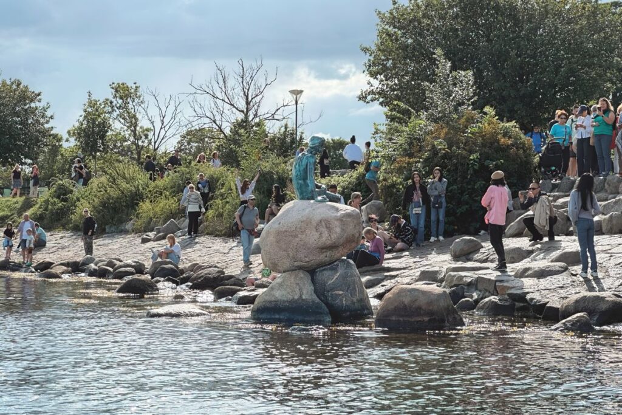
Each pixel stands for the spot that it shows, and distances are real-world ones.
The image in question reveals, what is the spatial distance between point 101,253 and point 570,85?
80.0 ft

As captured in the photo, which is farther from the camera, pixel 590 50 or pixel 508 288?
pixel 590 50

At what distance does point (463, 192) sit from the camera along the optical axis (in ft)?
73.6

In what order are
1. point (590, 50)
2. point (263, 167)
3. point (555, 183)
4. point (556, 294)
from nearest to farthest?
point (556, 294), point (555, 183), point (263, 167), point (590, 50)

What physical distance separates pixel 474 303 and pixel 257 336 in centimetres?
453

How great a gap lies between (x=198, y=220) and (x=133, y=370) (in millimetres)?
19241

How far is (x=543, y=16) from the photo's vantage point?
1729 inches

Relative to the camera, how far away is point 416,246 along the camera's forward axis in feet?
69.4

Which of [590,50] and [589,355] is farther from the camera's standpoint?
[590,50]

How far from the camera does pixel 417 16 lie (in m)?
46.0

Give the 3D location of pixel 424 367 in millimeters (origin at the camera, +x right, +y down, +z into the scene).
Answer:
(1361, 1916, 10578)

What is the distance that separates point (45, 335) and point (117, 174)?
2371cm

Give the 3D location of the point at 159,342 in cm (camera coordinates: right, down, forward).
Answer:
(-216, 192, 1262)

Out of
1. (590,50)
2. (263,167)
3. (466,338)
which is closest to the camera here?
(466,338)

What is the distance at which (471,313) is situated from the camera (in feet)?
49.4

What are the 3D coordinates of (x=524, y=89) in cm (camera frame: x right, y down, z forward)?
(1016, -561, 4212)

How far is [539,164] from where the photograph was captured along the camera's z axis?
23703mm

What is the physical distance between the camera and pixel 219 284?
67.7 ft

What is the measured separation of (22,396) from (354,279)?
6.82 m

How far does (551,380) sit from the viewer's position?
980cm

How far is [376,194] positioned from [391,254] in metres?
5.32

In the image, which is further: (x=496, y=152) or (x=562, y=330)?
(x=496, y=152)

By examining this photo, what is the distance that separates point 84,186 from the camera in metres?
39.5
